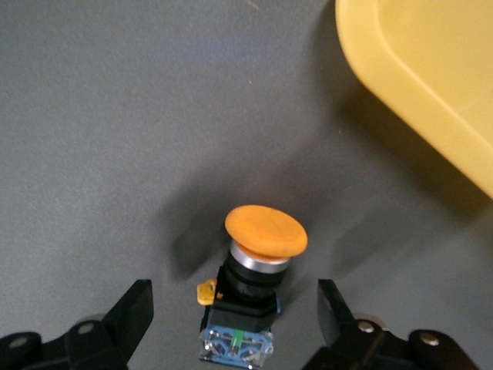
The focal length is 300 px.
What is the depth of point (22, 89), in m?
0.134
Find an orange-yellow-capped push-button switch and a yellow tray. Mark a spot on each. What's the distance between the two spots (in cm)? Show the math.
Orange-yellow-capped push-button switch: at (267, 233), depth ≈ 13.5 cm
Yellow tray: at (421, 53), depth ≈ 13.4 cm
Offset across the image ≈ 10.7 cm
Depth offset = 13.5 - 13.4 = 0.1 cm
Straight-line distance = sqrt(offset across the image^2 + depth offset^2) = sqrt(10.7^2 + 0.1^2) = 10.7 cm
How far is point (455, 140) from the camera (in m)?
0.115
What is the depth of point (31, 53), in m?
0.130
